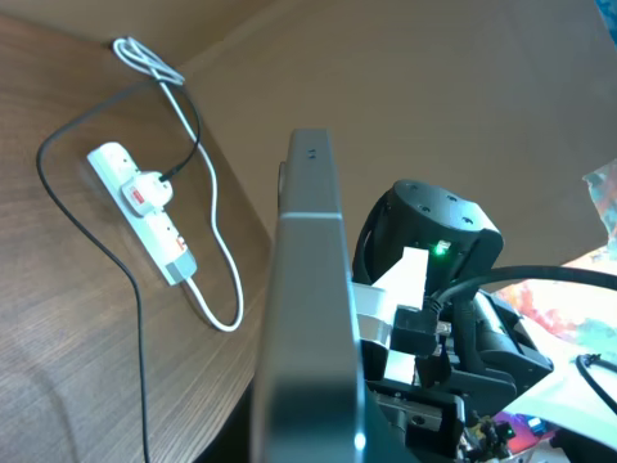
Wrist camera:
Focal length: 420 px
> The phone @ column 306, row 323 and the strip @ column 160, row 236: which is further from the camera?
strip
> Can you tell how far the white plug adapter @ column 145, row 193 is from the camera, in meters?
0.508
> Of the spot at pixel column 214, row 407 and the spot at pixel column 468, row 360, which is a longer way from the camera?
spot at pixel column 468, row 360
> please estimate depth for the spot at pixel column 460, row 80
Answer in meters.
0.829
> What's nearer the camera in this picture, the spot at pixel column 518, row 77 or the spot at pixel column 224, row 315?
spot at pixel column 224, row 315
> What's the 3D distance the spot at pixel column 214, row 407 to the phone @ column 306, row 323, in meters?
0.021
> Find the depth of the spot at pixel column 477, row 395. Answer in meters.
0.252
